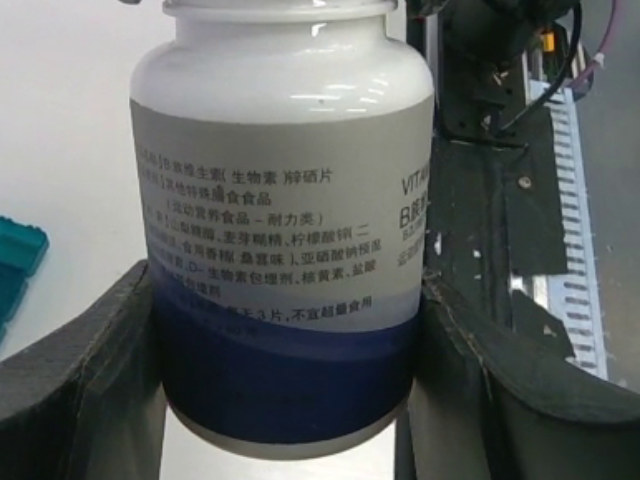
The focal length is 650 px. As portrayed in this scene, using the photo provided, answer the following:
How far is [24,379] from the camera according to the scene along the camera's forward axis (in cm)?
8.2

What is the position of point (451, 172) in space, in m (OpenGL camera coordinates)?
(0.098, 0.051, -0.486)

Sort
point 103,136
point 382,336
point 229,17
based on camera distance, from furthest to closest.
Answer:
1. point 103,136
2. point 382,336
3. point 229,17

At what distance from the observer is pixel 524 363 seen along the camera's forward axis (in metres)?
0.09

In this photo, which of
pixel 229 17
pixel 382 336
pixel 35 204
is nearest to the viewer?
pixel 229 17

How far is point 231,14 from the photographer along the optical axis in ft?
0.28

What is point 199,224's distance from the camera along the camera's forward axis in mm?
96

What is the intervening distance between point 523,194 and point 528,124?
6.4 centimetres

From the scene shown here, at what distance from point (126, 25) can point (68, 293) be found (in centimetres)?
21.4

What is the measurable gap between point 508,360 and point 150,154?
6.0 cm

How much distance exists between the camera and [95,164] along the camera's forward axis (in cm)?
43.4

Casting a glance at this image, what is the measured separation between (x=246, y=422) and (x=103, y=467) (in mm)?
26

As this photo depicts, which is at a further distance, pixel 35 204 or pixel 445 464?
pixel 35 204

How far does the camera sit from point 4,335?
1.234 ft

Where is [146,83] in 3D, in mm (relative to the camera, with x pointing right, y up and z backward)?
(-26, 23, -95)

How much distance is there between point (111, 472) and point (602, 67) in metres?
0.57

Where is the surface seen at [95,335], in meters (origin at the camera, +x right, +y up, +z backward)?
(-0.034, -0.014, -0.099)

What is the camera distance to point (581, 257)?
1.574 feet

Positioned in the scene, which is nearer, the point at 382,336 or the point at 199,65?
the point at 199,65

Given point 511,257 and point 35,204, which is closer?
point 35,204

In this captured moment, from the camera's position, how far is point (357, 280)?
0.10 m

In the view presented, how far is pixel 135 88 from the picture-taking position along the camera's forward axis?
0.320ft

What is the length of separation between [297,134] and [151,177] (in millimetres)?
26
